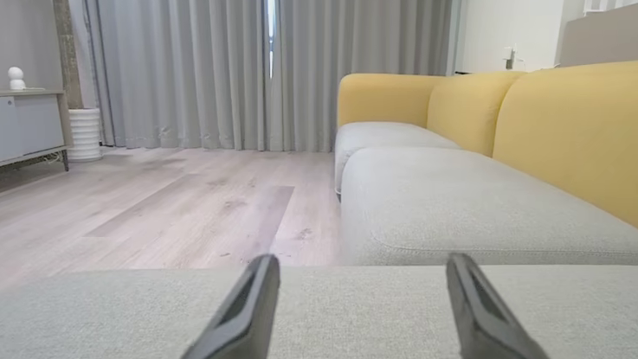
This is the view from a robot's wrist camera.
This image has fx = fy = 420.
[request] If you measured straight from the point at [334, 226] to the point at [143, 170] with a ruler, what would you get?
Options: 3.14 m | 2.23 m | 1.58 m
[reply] 1.58 m
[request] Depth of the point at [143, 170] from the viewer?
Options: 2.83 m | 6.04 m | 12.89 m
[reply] 2.83 m
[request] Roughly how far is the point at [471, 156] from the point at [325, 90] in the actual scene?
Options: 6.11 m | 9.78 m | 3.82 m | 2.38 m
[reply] 2.38 m
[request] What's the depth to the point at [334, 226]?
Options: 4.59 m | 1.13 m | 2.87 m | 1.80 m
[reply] 1.80 m
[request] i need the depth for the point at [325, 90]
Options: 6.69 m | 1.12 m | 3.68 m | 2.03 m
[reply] 3.68 m
